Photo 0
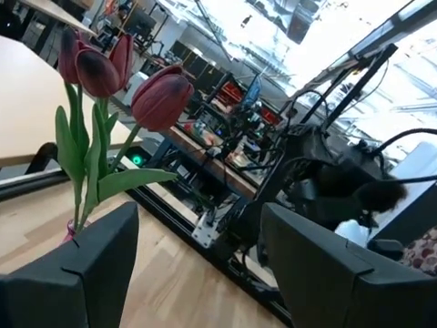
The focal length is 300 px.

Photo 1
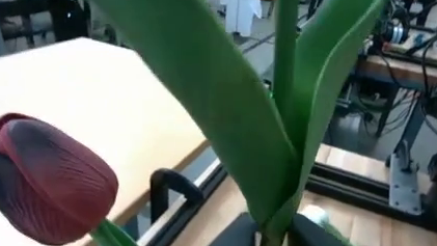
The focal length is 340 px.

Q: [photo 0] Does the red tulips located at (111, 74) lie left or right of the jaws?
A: left
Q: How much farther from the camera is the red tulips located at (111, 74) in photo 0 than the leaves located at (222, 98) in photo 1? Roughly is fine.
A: 143 millimetres
